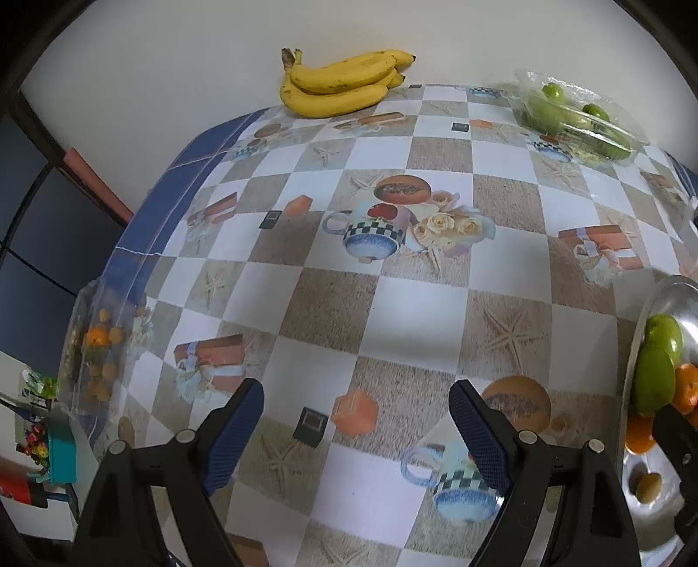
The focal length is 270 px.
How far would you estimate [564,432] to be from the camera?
4.78 inches

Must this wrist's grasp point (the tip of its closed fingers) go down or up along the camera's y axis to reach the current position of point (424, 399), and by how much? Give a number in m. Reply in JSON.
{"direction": "down", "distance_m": 0.024}

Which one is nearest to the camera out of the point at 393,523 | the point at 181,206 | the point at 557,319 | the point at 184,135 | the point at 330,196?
the point at 393,523

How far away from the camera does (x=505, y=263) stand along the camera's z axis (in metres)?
0.179

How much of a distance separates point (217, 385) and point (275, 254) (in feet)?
0.426

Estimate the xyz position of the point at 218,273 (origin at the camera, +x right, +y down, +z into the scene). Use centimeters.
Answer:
(-14.2, -3.6, 25.4)

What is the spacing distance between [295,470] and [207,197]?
1.194ft

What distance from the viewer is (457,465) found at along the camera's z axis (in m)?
0.135

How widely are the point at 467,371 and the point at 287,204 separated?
0.765ft

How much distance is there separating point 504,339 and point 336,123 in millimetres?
349

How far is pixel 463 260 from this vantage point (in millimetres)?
190

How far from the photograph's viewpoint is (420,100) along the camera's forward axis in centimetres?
30.1

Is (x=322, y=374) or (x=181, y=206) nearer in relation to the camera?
(x=322, y=374)

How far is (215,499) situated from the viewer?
16.0 centimetres

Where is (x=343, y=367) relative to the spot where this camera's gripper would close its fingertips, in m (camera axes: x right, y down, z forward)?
(-0.007, 0.007, 0.051)

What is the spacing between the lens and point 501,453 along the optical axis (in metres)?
0.064

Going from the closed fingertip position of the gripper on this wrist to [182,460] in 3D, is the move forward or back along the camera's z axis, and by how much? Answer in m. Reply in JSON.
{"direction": "back", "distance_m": 0.075}

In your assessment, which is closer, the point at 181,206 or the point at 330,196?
the point at 330,196

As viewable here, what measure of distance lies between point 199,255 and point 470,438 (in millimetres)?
318

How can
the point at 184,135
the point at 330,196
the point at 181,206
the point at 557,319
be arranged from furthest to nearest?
the point at 184,135 → the point at 181,206 → the point at 330,196 → the point at 557,319

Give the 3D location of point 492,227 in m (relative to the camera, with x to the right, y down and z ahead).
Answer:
(0.113, -0.065, 0.192)

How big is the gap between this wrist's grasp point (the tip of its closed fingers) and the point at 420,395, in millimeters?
57

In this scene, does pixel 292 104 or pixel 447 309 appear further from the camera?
pixel 292 104

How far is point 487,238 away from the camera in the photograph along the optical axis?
19.0 cm

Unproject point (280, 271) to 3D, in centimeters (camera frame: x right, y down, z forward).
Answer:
(-6.5, -3.1, 23.0)

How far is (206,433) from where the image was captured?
6.9cm

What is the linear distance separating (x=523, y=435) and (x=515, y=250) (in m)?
0.159
